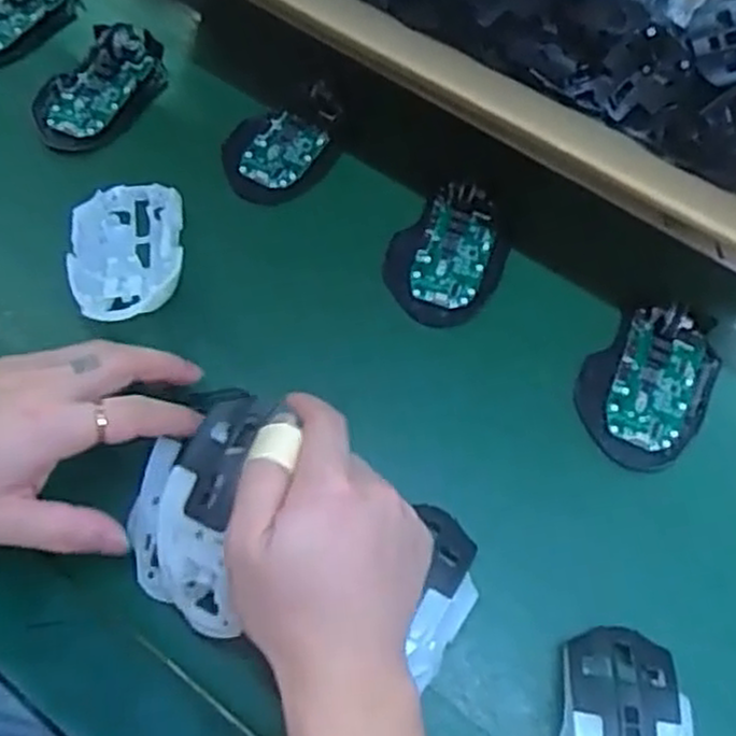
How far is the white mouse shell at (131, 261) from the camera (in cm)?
52.2
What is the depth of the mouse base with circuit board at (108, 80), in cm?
61.5
